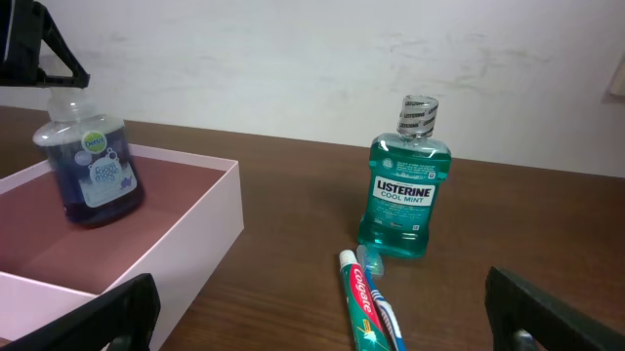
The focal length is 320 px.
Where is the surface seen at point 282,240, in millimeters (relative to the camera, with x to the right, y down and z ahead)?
(-32, 79, 378)

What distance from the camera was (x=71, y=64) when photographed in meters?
0.291

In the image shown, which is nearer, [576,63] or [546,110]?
[576,63]

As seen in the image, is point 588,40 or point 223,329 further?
point 588,40

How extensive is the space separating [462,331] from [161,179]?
14.10 inches

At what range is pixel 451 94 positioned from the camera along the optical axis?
0.549 m

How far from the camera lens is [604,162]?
21.65 inches

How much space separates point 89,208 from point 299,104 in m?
0.391

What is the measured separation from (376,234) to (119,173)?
0.293 m

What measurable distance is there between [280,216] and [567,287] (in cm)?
32.8

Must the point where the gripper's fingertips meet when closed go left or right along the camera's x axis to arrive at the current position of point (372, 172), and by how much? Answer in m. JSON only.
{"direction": "right", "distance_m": 0.065}

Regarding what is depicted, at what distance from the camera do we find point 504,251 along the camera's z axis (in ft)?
1.229

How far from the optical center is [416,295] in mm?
312

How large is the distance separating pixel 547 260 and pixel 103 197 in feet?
1.658

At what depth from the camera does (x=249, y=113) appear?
0.646 metres

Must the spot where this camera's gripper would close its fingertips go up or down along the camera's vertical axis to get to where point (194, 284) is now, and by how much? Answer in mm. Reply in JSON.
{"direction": "down", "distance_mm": 67}

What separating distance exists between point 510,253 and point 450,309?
0.132 m

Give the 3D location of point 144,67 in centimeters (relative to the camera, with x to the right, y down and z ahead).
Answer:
(-34.0, -21.9, 64.7)

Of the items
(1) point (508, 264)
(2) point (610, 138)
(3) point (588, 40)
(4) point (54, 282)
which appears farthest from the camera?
(2) point (610, 138)

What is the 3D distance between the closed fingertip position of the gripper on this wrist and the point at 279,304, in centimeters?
22.3

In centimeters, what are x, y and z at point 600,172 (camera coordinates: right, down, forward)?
(51.8, -0.4, 56.0)

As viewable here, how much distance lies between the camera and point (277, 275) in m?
0.330

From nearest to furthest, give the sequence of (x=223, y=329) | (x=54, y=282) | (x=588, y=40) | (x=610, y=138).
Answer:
(x=223, y=329)
(x=54, y=282)
(x=588, y=40)
(x=610, y=138)

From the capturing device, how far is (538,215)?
1.448 feet

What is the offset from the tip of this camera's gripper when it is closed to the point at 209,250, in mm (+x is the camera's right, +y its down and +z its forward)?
(-98, 39, 214)

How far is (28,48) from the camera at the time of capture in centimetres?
23.2

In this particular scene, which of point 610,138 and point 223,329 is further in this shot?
point 610,138
